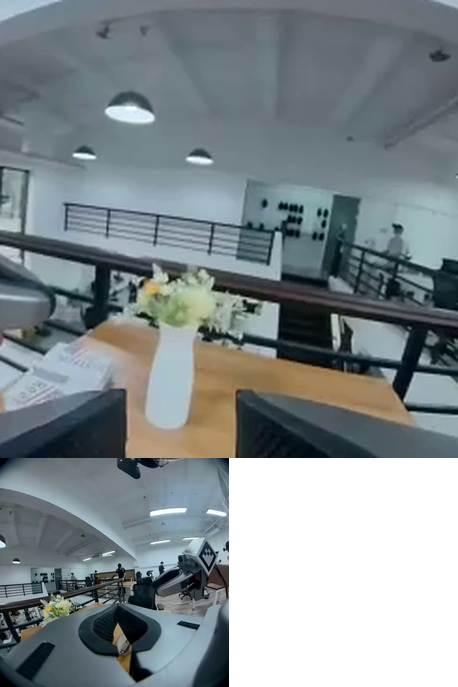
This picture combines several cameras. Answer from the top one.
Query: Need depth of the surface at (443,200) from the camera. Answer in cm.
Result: Approx. 526.5 cm
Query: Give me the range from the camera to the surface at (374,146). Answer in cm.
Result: Approx. 557.7 cm
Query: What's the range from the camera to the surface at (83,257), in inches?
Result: Approx. 42.1 in
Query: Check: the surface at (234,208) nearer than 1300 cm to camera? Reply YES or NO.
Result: YES
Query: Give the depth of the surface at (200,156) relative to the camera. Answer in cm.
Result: Approx. 551.0 cm
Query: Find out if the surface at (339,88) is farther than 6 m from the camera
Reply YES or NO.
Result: NO
